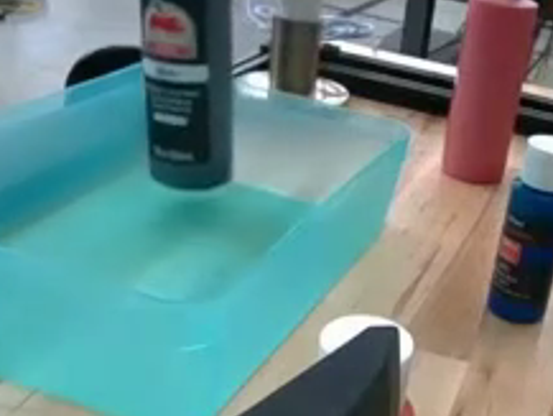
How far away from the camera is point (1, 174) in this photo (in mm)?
497

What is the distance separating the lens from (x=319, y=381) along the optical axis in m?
0.089

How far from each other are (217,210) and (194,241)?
0.136ft

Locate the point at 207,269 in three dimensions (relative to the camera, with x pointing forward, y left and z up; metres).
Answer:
(0.491, 0.036, -0.035)

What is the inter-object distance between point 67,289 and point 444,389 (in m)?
0.176

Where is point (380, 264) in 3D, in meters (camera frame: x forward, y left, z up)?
(0.499, -0.064, -0.034)

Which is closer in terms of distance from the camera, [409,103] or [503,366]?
[503,366]

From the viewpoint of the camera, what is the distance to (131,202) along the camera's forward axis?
0.555 meters

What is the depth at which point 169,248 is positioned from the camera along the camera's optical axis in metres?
0.505

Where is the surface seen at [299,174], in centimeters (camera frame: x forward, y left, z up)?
(56.6, -1.8, 2.2)

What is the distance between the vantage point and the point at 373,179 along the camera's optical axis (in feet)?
1.537

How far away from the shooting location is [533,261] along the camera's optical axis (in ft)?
1.405

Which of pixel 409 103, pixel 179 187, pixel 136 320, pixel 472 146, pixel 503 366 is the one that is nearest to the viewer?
pixel 136 320

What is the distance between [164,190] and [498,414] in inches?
11.08

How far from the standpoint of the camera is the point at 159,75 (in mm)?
503

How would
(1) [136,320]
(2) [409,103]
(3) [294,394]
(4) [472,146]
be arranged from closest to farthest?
(3) [294,394]
(1) [136,320]
(4) [472,146]
(2) [409,103]

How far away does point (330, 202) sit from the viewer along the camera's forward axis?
417 millimetres

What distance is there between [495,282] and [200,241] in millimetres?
179

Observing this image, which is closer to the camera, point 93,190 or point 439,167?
point 93,190

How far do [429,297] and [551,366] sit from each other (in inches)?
3.33

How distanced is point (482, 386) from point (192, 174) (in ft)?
0.747

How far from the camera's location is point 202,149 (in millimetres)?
522
